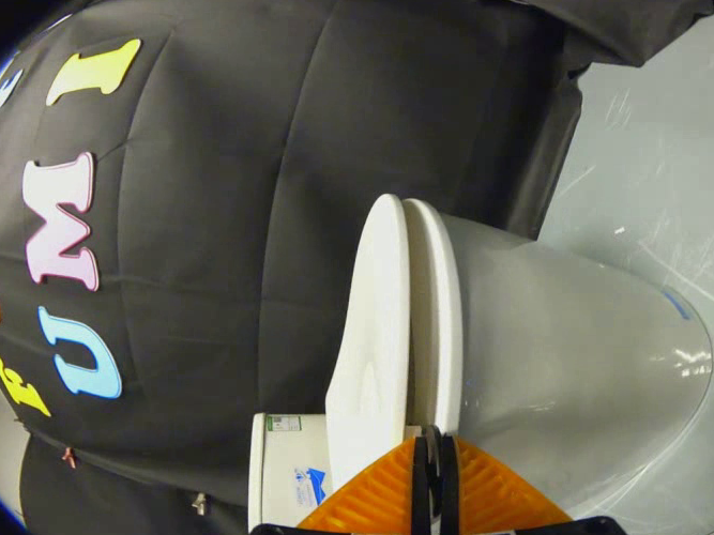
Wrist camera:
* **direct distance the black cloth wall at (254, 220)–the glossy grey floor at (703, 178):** 30.0 inches
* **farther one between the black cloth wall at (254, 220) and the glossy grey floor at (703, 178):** The black cloth wall
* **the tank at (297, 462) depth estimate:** 15.9 inches
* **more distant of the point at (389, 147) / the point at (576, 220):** The point at (389, 147)
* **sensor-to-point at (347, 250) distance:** 28.8 inches
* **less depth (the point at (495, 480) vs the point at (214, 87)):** The point at (495, 480)
